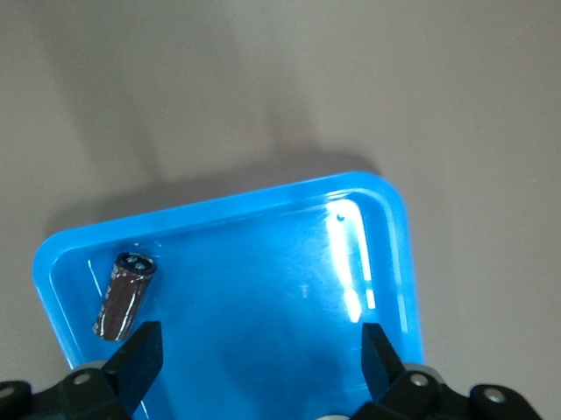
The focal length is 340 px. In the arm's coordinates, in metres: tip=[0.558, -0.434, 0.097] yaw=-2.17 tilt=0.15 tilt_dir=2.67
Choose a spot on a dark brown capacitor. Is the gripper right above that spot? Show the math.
Dark brown capacitor: pixel (133, 271)
Going straight down, the gripper lands at: (267, 263)
Error right in the picture ≈ -0.092 m
Error up in the picture ≈ 0.006 m, ignoring height (the point only appears below the landing spot because of the viewpoint)
Picture right, in the arm's axes = (cos(yaw), sin(yaw)) = (cos(-2.17), sin(-2.17)) = (-0.564, -0.826)
Picture up, in the arm's axes = (-sin(yaw), cos(yaw)) = (0.826, -0.564)
Move = error right × picture right + error up × picture up = -0.092 × (-0.564, -0.826) + 0.006 × (0.826, -0.564) = (0.057, 0.073) m
Target = tip + move = (0.558, -0.434) + (0.057, 0.073) = (0.615, -0.361) m
Length of the move = √(0.057² + 0.073²) = 0.093 m
Lined up (within 0.02 m)? 0.093 ≥ 0.02, so no
